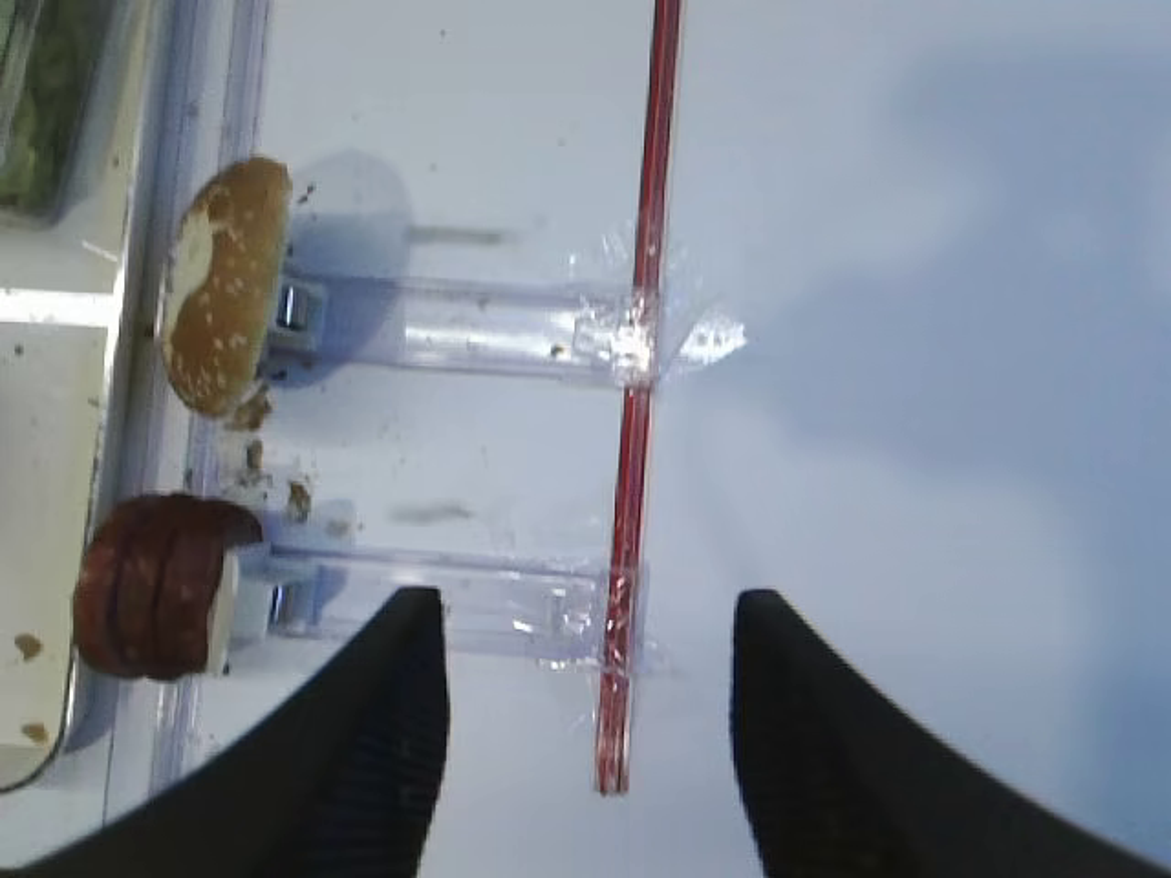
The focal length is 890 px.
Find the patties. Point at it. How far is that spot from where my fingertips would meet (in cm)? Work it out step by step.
Where the fingertips would meet: at (589, 658), depth ≈ 11.9 cm
Patties: at (156, 584), depth ≈ 28.6 cm
Forward = object depth - fingertip depth = 28.6 - 11.9 = 16.7 cm
Right of the fingertips ≈ -13.8 cm
Down from the fingertips ≈ 2.2 cm
Straight-line distance = √(forward² + right² + down²) = √(16.7² + (-13.8)² + 2.2²) = 21.8 cm
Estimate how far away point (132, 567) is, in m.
0.286
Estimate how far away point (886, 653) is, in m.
0.327
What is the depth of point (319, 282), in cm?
35.0
